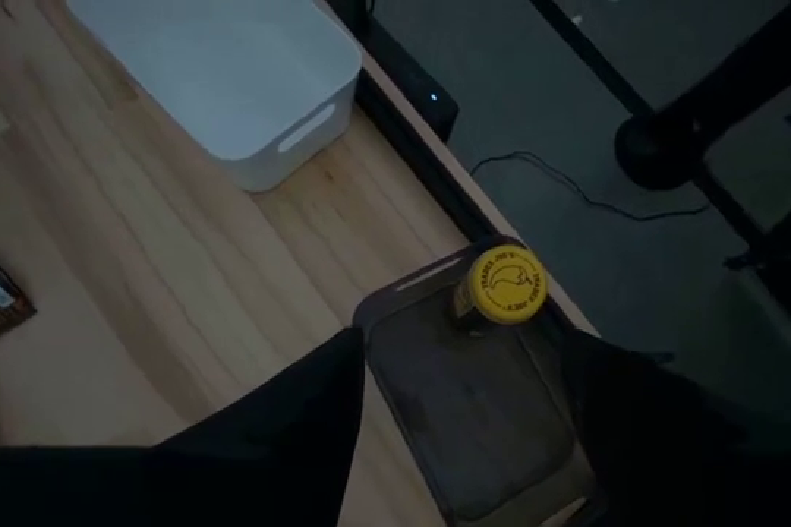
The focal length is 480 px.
How far forward, along the gripper's axis, is the bin at pixel (463, 410) from the tips of the jaws?
(1) 111 millimetres
(2) 224 millimetres
(2) 224 millimetres

How far forward, along the gripper's axis, is the yellow-lidded jar at pixel (501, 286) from the tips of the jaws?
(1) 53 millimetres
(2) 180 millimetres
(3) 98 millimetres
(2) 180 millimetres

Gripper needs to go left or right to reach the yellow-lidded jar at pixel (501, 286)?
(1) left
(2) right
(2) right

